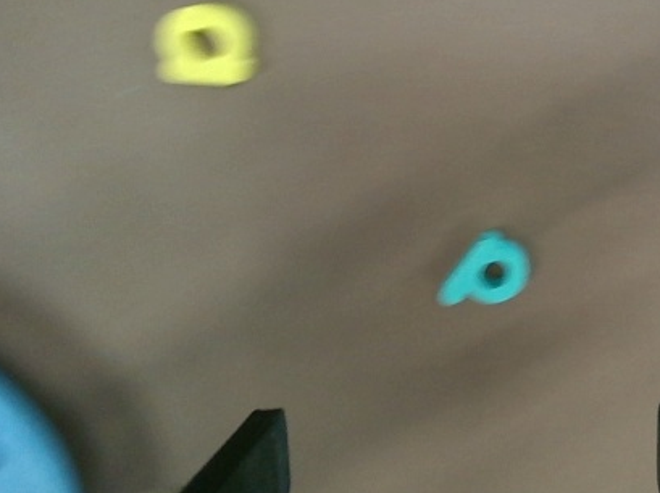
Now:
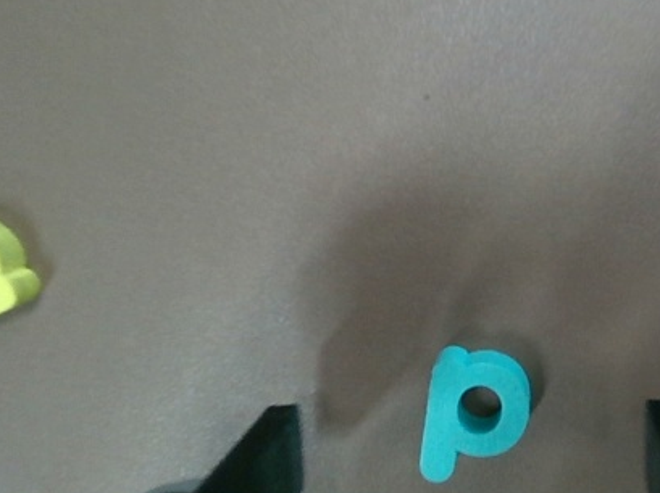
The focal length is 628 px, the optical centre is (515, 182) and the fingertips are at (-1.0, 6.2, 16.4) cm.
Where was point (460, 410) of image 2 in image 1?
[477, 273]
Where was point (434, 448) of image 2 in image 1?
[451, 290]
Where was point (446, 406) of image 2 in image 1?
[468, 269]
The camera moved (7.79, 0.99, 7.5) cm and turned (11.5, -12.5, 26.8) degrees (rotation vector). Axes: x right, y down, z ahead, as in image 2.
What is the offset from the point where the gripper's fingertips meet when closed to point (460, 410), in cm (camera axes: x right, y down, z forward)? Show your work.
In image 1: (477, 273)
Lens distortion: small
With the camera's turn undone = (477, 273) rotated by (-11.5, 12.5, -26.8) degrees = (691, 381)
Shift in x = 691 − 460 = 231 px
Pixels from centre = 691 − 515 = 176 px
Depth = (focal length × move right − pixels from centre × move ahead) ÷ shift = (628 × 7.79 − 176 × 7.5) ÷ 231 = (4892.12 − 1320) ÷ 231 = 3572.12 ÷ 231 = 15.5 cm
Right of the camera = (x − centre x) × depth ÷ focal length = (460 − 515) × 15.5 ÷ 628 = -1.4 cm
Down from the camera = (y − centre y) × depth ÷ focal length = (410 − 182) × 15.5 ÷ 628 = 5.6 cm
From the fingertips = (right, down, depth) − fingertips = (-1.4, 5.6, 15.5) − (-1.0, 6.2, 16.4) = (-0.4, -0.6, -0.9) cm
Between the fingers? yes
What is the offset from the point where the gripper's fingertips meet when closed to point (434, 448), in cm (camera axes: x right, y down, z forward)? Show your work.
In image 1: (451, 290)
Lens distortion: small
With the camera's turn undone = (451, 290) rotated by (-11.5, 12.5, -26.8) degrees = (675, 410)
Shift in x = 675 − 434 = 241 px
Pixels from centre = 675 − 515 = 160 px
Depth = (focal length × move right − pixels from centre × move ahead) ÷ shift = (628 × 7.79 − 160 × 7.5) ÷ 241 = (4892.12 − 1200) ÷ 241 = 3692.12 ÷ 241 = 15.3 cm
Right of the camera = (x − centre x) × depth ÷ focal length = (434 − 515) × 15.3 ÷ 628 = -2.0 cm
Down from the camera = (y − centre y) × depth ÷ focal length = (448 − 182) × 15.3 ÷ 628 = 6.5 cm
From the fingertips = (right, down, depth) − fingertips = (-2.0, 6.5, 15.3) − (-1.0, 6.2, 16.4) = (-1.0, 0.3, -1.1) cm
Between the fingers? yes
